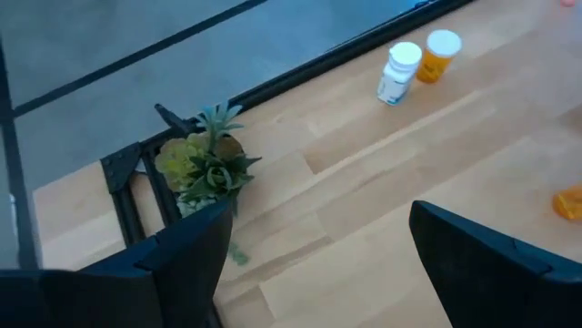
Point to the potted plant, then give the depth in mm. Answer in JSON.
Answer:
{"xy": [205, 169], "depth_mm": 333}

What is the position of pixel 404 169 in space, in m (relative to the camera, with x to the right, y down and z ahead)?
(0.155, 0.003, 0.412)

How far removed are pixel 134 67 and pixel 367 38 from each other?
164.3 cm

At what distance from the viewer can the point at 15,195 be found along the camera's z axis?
1443 millimetres

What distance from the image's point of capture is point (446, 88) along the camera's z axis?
45.4 cm

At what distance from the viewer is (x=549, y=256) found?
0.218ft

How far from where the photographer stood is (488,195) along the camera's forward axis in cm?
38.8

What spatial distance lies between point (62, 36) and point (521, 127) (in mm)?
2424

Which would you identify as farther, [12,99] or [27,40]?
[27,40]

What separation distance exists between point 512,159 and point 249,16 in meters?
1.733

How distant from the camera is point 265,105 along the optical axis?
47.2cm

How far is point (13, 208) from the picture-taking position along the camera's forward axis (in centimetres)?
141.7

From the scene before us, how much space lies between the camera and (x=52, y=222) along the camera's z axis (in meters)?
0.426

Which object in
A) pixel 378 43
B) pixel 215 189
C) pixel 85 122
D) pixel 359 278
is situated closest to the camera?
pixel 215 189

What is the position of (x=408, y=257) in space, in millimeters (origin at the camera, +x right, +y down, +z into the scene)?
(145, 114, 369)

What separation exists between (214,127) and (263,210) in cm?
13.0

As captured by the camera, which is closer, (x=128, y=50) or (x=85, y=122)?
(x=85, y=122)

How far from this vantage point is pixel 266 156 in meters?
0.438
